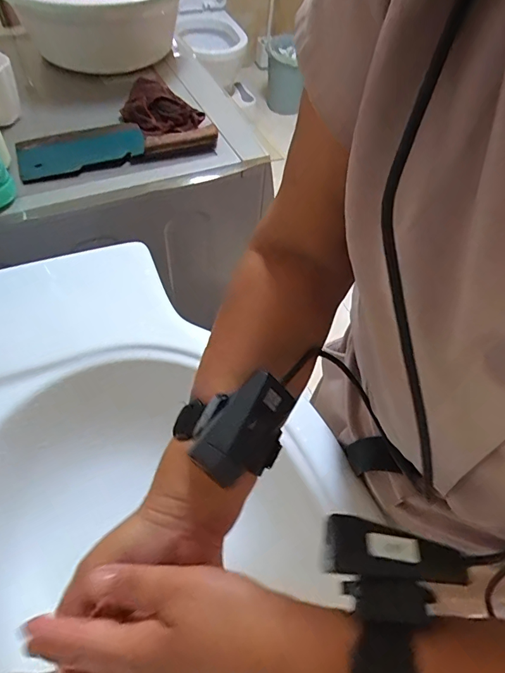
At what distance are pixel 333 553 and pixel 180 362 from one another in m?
0.318

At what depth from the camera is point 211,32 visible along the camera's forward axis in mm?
2256

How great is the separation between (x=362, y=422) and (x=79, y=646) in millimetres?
271

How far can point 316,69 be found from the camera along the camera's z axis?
22.3 cm

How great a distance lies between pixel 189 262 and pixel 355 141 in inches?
25.38

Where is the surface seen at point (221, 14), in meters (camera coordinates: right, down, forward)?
(-0.171, -1.752, 2.319)

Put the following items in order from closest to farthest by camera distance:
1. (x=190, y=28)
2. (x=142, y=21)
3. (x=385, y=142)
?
(x=385, y=142) → (x=142, y=21) → (x=190, y=28)

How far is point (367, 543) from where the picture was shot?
221mm

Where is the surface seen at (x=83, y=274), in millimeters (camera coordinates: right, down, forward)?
(-233, -85, 586)

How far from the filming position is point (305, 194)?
276 mm

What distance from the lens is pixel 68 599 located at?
0.889 feet

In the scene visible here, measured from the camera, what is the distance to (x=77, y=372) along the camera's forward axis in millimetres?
479

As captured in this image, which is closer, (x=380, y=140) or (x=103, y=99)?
(x=380, y=140)

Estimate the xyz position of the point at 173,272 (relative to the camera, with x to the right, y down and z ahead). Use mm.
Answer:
(-151, -121, 811)

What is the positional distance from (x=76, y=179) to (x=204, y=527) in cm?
55.5

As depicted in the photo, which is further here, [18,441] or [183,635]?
[18,441]

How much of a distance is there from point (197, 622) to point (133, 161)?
62.9cm

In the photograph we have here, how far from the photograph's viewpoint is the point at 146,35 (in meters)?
0.804

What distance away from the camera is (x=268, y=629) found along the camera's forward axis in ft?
0.707

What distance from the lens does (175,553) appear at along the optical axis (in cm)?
27.0

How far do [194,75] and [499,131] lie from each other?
3.398ft

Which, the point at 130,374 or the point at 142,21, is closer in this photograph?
the point at 130,374

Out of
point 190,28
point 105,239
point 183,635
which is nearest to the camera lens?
point 183,635
